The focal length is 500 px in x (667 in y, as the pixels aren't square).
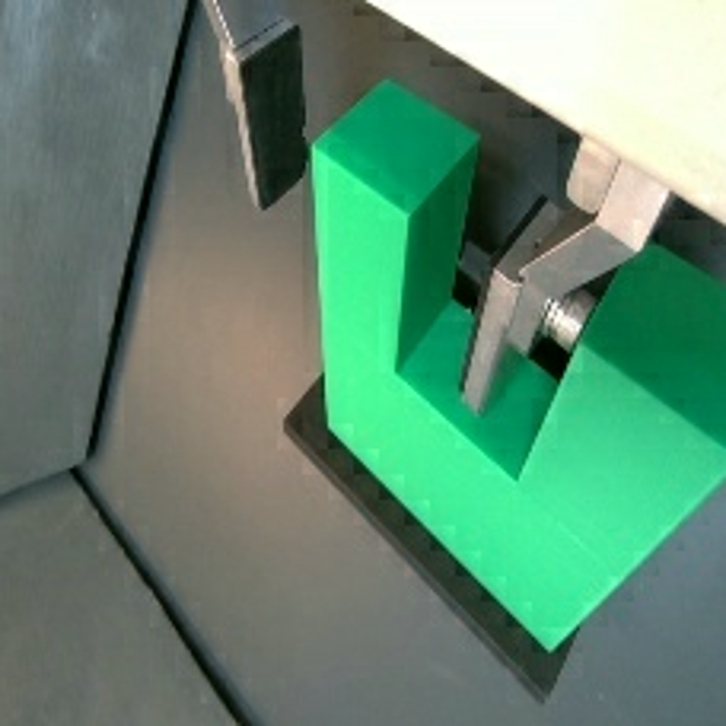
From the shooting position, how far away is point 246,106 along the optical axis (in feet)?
0.462

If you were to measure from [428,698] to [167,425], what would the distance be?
0.185m

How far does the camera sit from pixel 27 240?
0.901 feet

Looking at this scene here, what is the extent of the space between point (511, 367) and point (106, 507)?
29.8 centimetres

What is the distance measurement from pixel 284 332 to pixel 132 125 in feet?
0.405

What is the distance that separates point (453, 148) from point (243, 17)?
0.063 m

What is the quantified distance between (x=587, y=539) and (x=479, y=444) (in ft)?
0.104

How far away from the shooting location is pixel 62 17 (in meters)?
0.244

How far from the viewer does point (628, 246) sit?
0.292ft

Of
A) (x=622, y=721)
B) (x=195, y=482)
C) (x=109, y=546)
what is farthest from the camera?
(x=109, y=546)

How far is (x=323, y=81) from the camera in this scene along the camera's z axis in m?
0.226

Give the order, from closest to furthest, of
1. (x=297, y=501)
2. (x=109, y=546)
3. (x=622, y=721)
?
1. (x=622, y=721)
2. (x=297, y=501)
3. (x=109, y=546)

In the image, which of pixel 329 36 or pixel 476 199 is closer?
pixel 476 199

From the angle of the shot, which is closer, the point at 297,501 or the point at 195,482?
the point at 297,501

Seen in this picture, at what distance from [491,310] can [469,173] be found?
3.2cm

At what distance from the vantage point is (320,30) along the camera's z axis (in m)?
0.225

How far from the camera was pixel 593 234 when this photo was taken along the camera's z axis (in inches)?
3.61

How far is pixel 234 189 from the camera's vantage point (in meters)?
0.255

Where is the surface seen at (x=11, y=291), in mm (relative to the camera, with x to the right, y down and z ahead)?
(-206, -32, 282)

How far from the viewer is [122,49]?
0.253 meters

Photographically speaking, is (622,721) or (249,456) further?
(249,456)

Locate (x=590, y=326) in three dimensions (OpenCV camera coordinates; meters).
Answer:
(0.044, -0.005, 0.098)

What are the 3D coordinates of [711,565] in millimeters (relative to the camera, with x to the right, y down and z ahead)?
(117, 51, 168)
